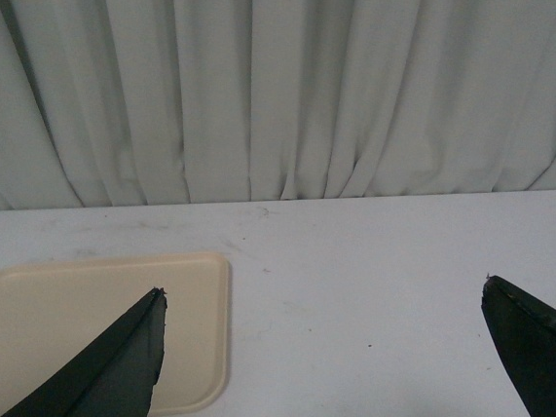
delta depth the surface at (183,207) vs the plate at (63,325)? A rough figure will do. 21 centimeters
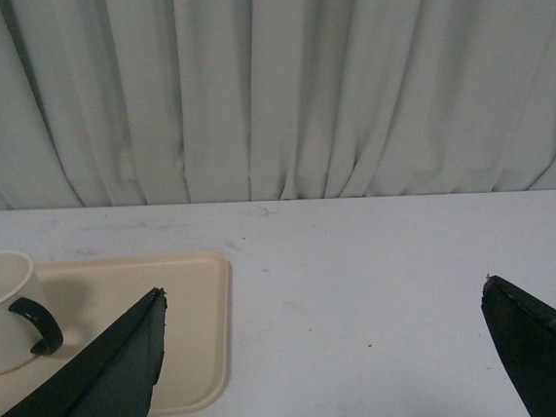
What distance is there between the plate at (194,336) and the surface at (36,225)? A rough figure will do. 35 centimeters
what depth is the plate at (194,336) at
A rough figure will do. 41 centimeters
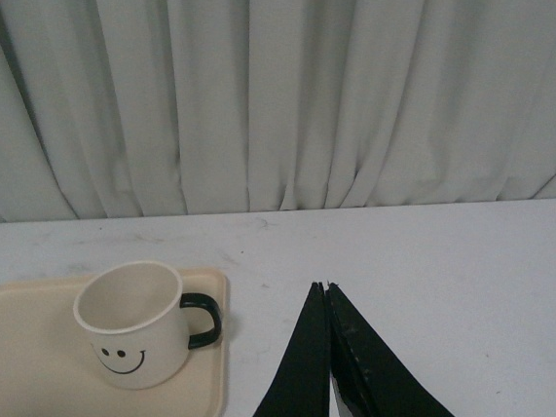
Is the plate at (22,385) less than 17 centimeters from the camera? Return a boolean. False
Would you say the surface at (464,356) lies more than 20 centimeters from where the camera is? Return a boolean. True
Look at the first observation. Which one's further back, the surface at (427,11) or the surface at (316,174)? The surface at (316,174)
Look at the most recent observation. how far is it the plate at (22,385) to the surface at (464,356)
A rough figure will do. 43 centimeters
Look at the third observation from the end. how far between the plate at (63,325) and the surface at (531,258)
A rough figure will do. 58 centimeters
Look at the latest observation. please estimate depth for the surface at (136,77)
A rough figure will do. 47 centimeters
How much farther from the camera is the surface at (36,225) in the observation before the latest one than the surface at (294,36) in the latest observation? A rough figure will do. 14 centimeters
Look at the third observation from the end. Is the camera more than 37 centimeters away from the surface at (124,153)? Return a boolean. True
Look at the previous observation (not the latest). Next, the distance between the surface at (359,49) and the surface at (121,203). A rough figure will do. 43 centimeters
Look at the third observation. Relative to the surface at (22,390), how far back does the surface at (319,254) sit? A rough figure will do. 17 centimeters
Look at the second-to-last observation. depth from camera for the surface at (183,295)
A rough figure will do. 46 centimeters
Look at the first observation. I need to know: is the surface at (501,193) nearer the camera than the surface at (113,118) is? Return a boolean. False
